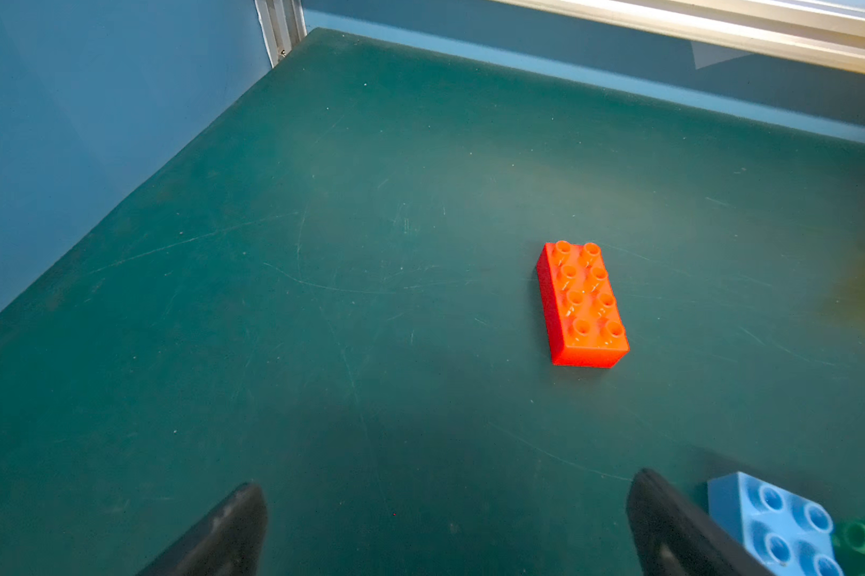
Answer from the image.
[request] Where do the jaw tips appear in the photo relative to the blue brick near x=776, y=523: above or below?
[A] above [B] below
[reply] A
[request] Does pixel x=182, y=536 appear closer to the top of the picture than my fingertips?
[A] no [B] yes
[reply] A
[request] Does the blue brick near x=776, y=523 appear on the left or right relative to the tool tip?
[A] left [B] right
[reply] B
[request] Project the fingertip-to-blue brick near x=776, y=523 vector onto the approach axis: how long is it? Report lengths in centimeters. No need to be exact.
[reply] 2 centimeters
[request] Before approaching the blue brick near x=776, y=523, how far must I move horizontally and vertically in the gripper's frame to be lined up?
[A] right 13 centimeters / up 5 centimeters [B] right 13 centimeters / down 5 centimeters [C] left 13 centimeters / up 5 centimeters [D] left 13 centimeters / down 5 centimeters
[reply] B
